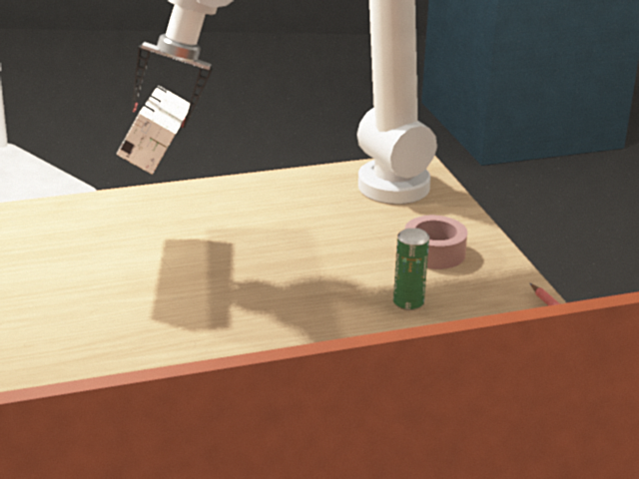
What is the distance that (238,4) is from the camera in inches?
212.59

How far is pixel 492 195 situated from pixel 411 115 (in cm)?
184.3

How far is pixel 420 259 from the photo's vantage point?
207.4 cm

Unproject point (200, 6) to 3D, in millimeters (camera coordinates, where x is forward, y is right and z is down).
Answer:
(2061, -195, -380)

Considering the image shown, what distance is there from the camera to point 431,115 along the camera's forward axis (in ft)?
15.582

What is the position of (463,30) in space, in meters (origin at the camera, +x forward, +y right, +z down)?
(4.375, 0.499, -0.724)

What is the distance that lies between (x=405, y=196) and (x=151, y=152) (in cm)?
58.3

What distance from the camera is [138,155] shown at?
2070 millimetres

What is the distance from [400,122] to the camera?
2.394m

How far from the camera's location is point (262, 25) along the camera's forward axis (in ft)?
17.877

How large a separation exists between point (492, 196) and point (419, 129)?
183.1 centimetres

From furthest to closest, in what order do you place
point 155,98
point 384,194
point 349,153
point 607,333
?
point 349,153
point 384,194
point 155,98
point 607,333

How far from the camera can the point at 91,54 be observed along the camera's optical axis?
519.4cm

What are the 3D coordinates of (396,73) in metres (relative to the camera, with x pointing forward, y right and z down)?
(2.339, 0.143, -0.308)

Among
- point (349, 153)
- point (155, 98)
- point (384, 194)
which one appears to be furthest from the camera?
point (349, 153)

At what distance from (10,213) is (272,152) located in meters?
2.110

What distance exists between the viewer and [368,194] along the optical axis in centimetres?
246.4

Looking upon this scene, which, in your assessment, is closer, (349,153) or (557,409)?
(557,409)

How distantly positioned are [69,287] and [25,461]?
0.897 meters

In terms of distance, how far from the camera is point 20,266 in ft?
7.261

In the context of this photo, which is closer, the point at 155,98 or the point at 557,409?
the point at 557,409

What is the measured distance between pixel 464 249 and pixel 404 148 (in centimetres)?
25.7

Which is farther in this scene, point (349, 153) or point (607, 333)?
point (349, 153)
